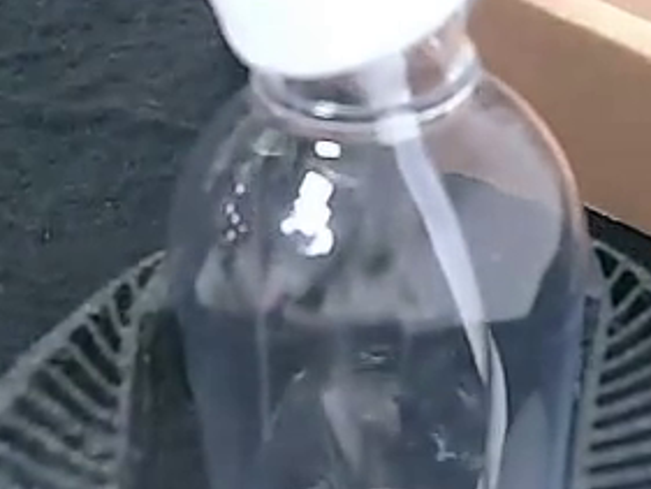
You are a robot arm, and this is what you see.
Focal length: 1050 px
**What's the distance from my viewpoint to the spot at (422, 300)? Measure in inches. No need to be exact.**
About 4 in.

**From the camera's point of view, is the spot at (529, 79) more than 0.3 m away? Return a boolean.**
False

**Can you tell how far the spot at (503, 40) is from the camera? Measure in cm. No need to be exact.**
Approximately 20 cm.

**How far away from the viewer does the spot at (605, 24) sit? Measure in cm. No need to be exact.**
It's 18 cm away.

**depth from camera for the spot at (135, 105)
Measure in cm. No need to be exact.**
23 cm or so.

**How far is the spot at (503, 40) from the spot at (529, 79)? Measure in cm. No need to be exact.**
1 cm or so.

